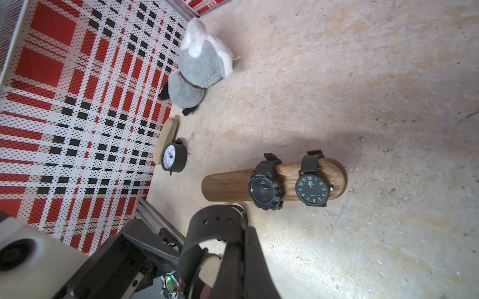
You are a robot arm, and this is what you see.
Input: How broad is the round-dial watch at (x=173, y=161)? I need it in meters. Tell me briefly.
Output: Best guess: 0.092 meters.
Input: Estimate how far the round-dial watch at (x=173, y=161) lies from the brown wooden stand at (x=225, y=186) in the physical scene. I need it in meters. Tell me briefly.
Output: Just about 0.270 meters.
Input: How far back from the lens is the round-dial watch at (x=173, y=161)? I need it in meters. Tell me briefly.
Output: 0.508 meters or so.
